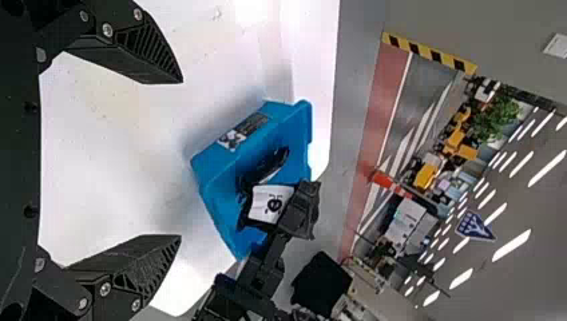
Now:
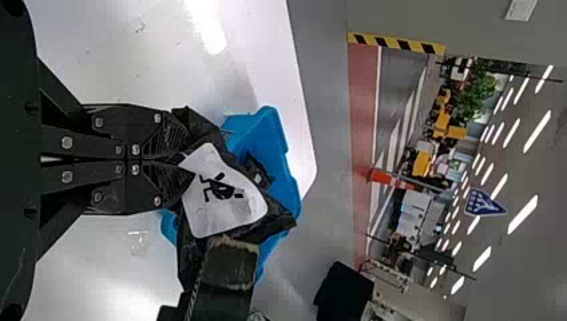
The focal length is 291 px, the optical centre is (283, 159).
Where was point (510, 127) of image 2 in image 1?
[521, 158]
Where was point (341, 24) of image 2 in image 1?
[379, 23]
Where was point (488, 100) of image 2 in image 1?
[506, 127]
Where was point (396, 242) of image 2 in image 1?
[382, 246]
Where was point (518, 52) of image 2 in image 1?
[547, 88]
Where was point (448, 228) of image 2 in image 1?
[436, 242]
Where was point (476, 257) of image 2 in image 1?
[456, 276]
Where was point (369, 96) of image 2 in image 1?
[389, 100]
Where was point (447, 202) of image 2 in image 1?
[440, 218]
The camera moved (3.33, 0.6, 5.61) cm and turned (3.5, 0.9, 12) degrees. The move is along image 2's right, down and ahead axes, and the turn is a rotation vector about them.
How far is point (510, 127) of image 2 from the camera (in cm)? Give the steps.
In image 1: (521, 158)
Lens distortion: small
Without the rotation = (521, 158) rotated by (-3.5, -0.9, -12) degrees = (509, 127)
Shift in x = 509 - 510 = -1 px, too small to triangulate
Depth by eye: about 672.6 cm
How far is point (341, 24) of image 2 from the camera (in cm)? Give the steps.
In image 1: (379, 23)
Lens distortion: small
Without the rotation = (379, 23) rotated by (-3.5, -0.9, -12) degrees = (344, 29)
Shift in y = 29 - 24 = 5 px, too small to triangulate
Depth by eye: about 240.1 cm
